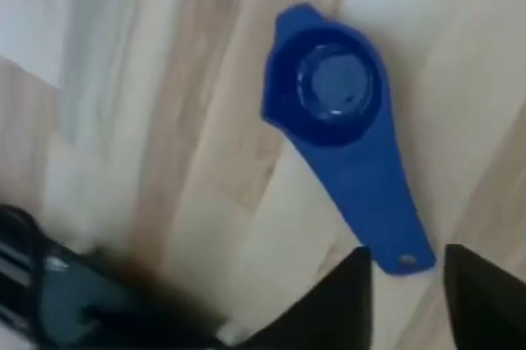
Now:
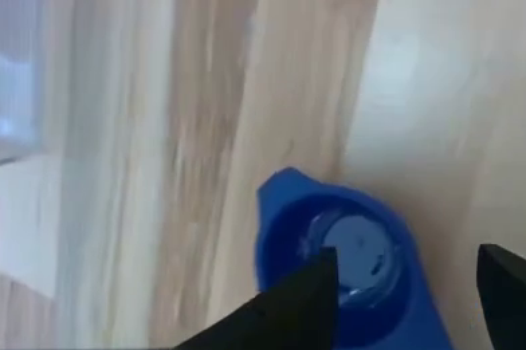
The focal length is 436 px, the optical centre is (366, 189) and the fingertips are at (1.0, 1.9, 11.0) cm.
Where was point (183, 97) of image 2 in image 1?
out of view
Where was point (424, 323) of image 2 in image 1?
[381, 140]
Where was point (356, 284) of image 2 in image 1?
[336, 107]
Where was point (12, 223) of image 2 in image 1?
[15, 10]
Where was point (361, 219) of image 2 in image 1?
[350, 56]
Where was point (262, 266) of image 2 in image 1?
[269, 76]
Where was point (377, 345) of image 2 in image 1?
[344, 147]
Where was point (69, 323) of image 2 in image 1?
[71, 110]
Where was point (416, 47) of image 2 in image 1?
out of view
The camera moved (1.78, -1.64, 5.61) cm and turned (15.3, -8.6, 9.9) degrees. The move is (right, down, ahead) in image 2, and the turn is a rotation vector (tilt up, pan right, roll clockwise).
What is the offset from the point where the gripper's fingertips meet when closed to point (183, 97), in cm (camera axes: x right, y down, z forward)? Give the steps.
In image 1: out of view, so can't triangulate
Depth by eye ≈ 16.8 cm
Right of the camera = (x − centre x) × depth ÷ focal length = (183 − 366) × 16.8 ÷ 436 = -7.1 cm
Down from the camera = (y − centre y) × depth ÷ focal length = (97 − 189) × 16.8 ÷ 436 = -3.5 cm
Offset = (right, down, depth) − fingertips = (-7.1, -3.5, 16.8) − (1.0, 1.9, 11.0) = (-8.1, -5.4, 5.8) cm
Would the fingertips close on that exact spot? no
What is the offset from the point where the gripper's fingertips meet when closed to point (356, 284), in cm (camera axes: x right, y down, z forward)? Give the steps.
In image 1: (336, 107)
Lens distortion: small
Without the rotation = (336, 107) rotated by (-15.3, 8.6, -9.9) degrees = (398, 225)
Disparity in y = 225 − 284 = -59 px
Pixels from centre = 225 − 189 = 36 px
Depth = (focal length × move down − pixels from centre × move ahead) ÷ disparity = (436 × (-1.64) − 36 × 5.61) ÷ (-59) = (-715.04 − 201.96) ÷ (-59) = -917 ÷ (-59) = 15.5 cm
Right of the camera = (x − centre x) × depth ÷ focal length = (356 − 366) × 15.5 ÷ 436 = -0.4 cm
Down from the camera = (y − centre y) × depth ÷ focal length = (284 − 189) × 15.5 ÷ 436 = 3.4 cm
Offset = (right, down, depth) − fingertips = (-0.4, 3.4, 15.5) − (1.0, 1.9, 11.0) = (-1.4, 1.5, 4.5) cm
Would the fingertips close on that exact spot? no
